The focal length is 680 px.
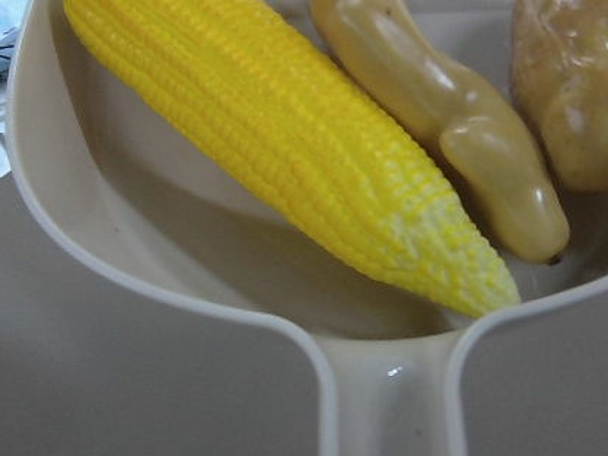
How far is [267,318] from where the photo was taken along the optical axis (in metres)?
0.138

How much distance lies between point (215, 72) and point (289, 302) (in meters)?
0.065

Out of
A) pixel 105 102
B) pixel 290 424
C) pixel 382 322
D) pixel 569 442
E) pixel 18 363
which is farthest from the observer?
pixel 18 363

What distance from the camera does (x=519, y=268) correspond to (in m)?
0.175

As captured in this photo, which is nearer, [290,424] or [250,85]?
[250,85]

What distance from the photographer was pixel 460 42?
20.4cm

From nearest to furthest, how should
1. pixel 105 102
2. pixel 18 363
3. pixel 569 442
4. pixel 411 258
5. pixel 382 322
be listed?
pixel 411 258
pixel 382 322
pixel 105 102
pixel 569 442
pixel 18 363

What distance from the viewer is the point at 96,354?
433 mm

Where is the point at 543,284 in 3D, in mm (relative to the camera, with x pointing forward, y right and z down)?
(175, 63, 15)

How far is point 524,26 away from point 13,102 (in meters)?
0.134

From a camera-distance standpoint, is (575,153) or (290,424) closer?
(575,153)

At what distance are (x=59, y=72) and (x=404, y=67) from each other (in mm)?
99

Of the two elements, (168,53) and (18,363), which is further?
(18,363)

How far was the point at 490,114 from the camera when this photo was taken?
169mm

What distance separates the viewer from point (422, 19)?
207 mm

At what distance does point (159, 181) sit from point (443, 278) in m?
0.089

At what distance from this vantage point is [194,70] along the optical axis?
0.179 metres

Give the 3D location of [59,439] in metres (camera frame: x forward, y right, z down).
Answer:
(0.402, -0.141, 0.122)

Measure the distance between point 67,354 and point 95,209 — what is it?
0.277m

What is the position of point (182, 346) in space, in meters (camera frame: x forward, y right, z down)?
(0.428, -0.075, 0.073)

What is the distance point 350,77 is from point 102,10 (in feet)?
0.235

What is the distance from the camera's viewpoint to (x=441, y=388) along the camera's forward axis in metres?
0.132

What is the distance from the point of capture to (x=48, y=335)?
446 millimetres
